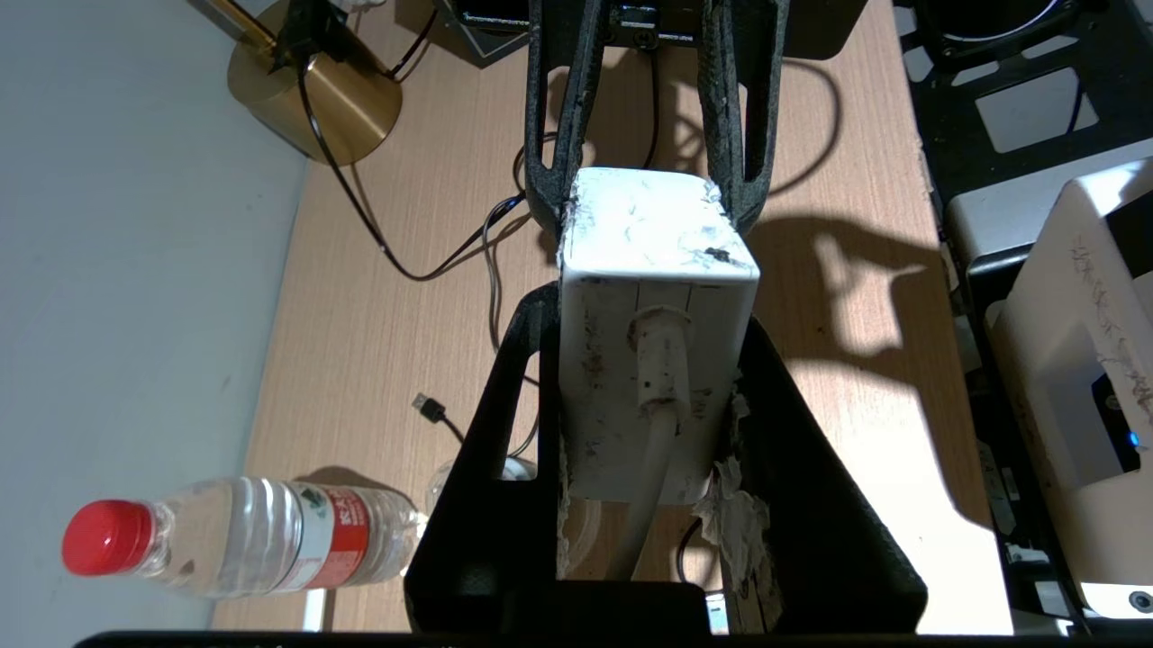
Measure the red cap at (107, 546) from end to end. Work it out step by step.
Physical span ≈ 3.4 cm
Endpoints: (107, 500), (107, 573)
Apparent span = 573 − 500 = 73 px
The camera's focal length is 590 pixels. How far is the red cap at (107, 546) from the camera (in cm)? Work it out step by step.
Distance = focal length × physical span / apparent span = 590 × 3.4 / 73 = 27.5 cm
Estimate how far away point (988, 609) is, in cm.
31.3
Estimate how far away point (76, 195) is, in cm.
44.5
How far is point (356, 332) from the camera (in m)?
0.54
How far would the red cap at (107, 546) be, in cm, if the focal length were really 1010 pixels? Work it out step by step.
Distance = focal length × physical span / apparent span = 1010 × 3.4 / 73 = 47.0 cm
